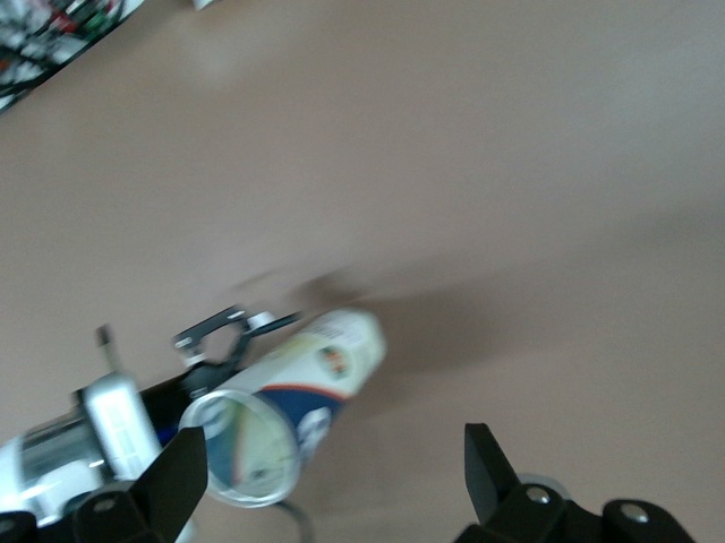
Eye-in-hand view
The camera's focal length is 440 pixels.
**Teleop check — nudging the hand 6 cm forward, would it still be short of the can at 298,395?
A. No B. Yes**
B

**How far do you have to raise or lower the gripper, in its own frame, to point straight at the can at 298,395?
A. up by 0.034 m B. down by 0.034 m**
B

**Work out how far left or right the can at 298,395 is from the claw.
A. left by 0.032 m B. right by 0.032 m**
A

